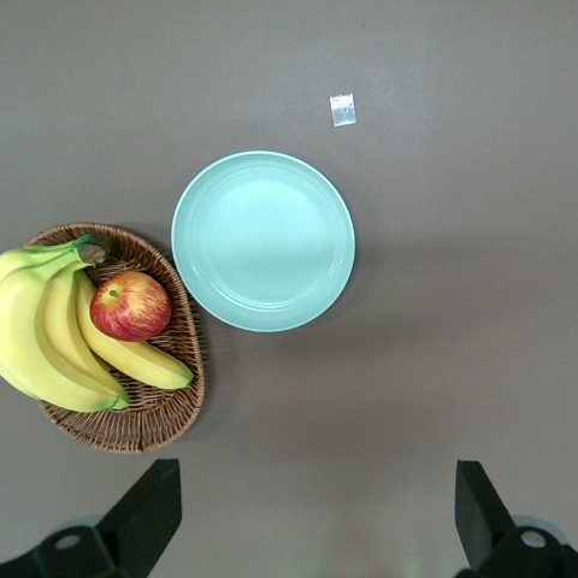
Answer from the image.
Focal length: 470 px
**If a camera held a short fixed distance away must tile images to capture a whole object, which of the apple or the plate located at x=264, y=243 would need fewer tiles?
Options: the apple | the plate**
the apple

**I want a half-size crop that excludes the apple. Which half do I discard, right or left?
Options: left | right**
left

**Which one would leave less free room on a small plate if set down on it, the apple or the plate located at x=264, y=243?
Options: the apple | the plate**
the plate

